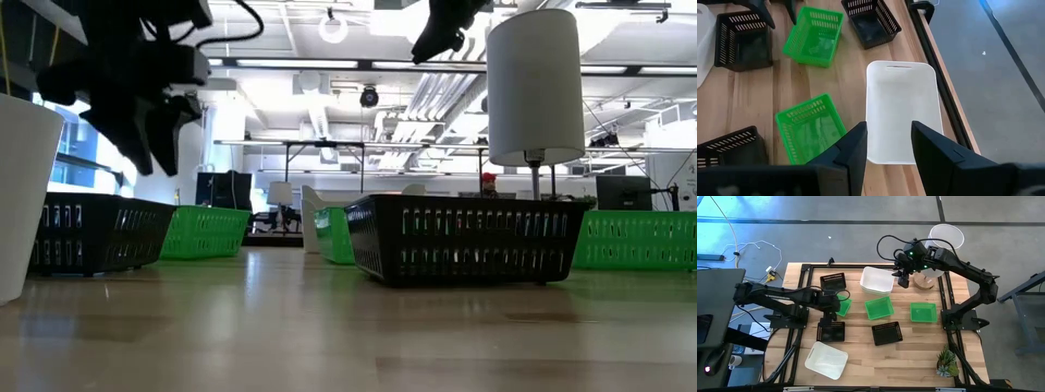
Approach-axis distance from fingertips to the white basket @ (901, 109), please.

29.4 cm.

Left or right of the gripper: the white basket @ (901, 109)?

Going by the photo, right.

